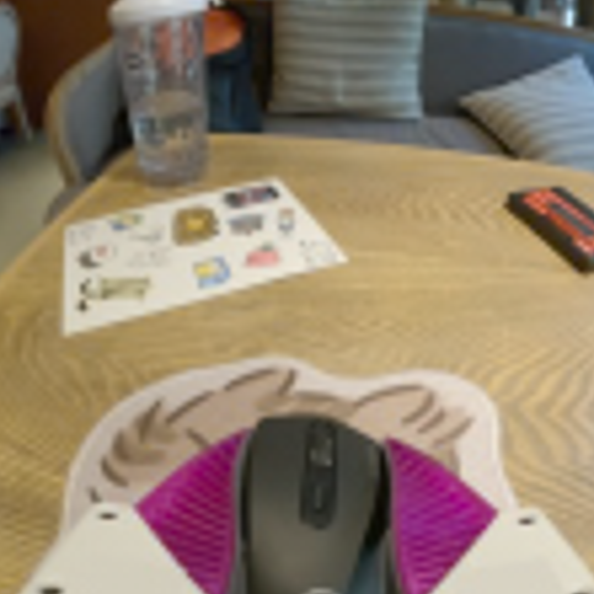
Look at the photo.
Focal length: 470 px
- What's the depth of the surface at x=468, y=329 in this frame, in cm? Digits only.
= 30.1
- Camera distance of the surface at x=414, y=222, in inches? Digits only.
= 16.0
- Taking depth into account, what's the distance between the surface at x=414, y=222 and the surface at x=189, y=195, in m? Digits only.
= 0.220
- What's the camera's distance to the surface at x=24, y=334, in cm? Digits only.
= 30.3
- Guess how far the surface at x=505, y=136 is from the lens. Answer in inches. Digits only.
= 42.6
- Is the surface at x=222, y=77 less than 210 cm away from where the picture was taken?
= Yes.
